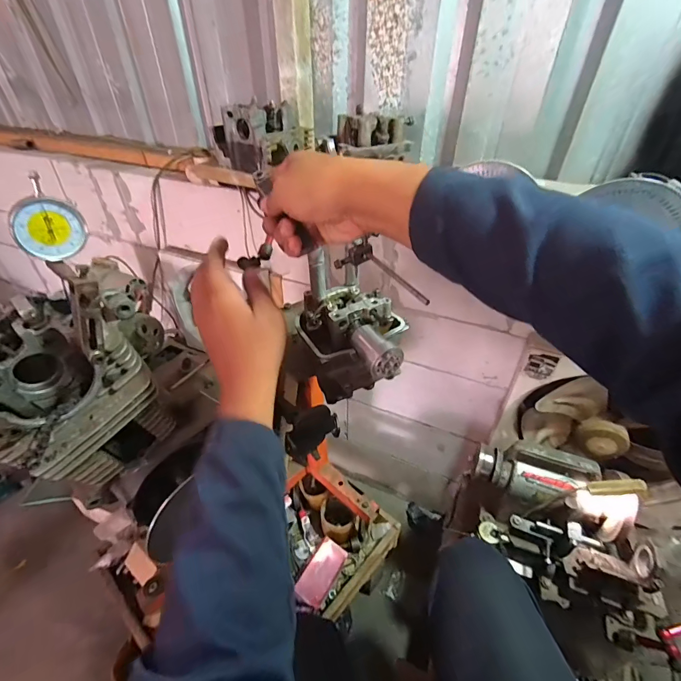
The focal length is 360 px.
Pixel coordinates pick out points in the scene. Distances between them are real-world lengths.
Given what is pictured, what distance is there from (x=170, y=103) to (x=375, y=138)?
65.6 centimetres

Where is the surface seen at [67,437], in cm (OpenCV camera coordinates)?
(-27.9, 9.9, 37.3)

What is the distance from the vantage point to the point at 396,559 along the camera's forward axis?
1140 mm

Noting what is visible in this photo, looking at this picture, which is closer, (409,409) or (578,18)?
(578,18)

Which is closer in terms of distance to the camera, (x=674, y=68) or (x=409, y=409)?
(x=674, y=68)

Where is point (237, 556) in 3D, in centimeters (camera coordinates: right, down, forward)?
(-7.8, 16.5, 27.8)

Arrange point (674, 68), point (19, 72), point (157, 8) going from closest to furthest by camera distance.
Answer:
point (674, 68) < point (157, 8) < point (19, 72)

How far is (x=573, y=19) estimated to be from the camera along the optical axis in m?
0.540

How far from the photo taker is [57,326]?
35.5cm

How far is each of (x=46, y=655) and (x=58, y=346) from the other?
4.266ft

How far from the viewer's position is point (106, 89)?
1.004m

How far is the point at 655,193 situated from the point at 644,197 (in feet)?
0.037

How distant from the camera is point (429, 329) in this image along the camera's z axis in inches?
32.14

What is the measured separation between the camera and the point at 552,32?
55.6 centimetres

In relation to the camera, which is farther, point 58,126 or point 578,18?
point 58,126

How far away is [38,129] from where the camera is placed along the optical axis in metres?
1.223

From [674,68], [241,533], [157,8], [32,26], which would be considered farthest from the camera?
[32,26]

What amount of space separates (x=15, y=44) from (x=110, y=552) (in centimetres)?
141.6

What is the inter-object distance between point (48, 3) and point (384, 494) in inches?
68.11

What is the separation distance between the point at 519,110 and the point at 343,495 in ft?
2.773

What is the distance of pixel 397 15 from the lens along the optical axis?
622 mm

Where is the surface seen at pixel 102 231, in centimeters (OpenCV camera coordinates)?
(-74.9, -34.2, 114.7)

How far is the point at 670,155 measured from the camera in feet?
1.930
